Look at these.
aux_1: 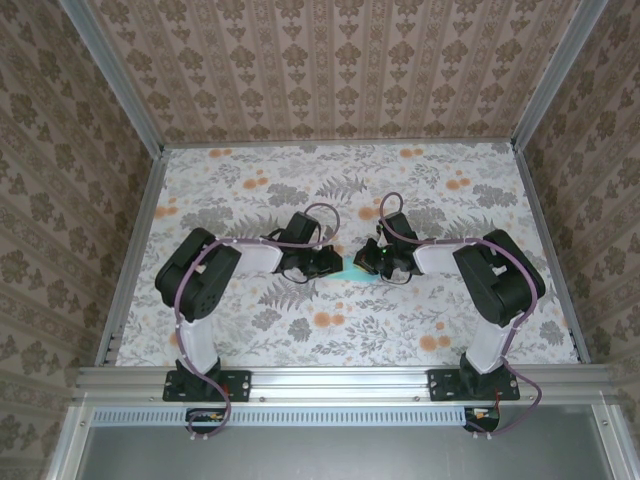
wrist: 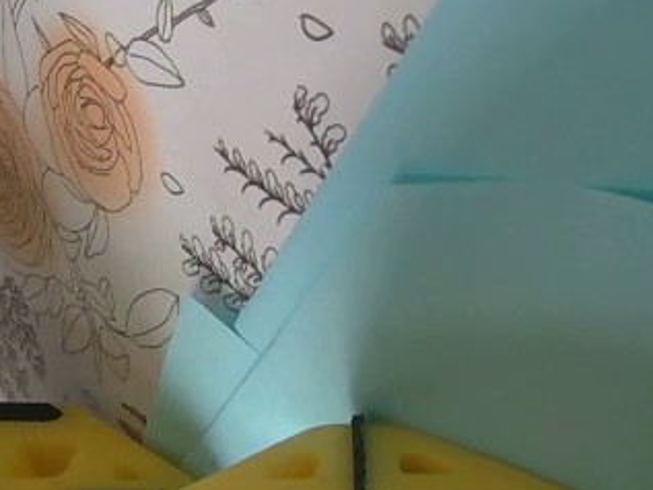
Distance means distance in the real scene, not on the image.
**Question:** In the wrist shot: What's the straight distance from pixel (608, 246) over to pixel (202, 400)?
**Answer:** 73 mm

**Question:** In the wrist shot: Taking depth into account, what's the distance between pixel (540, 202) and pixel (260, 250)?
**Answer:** 41 mm

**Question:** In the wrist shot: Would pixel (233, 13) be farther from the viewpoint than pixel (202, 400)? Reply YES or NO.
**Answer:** NO

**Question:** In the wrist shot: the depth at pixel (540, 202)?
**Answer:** 67 mm

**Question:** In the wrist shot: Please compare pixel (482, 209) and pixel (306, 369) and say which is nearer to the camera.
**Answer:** pixel (482, 209)

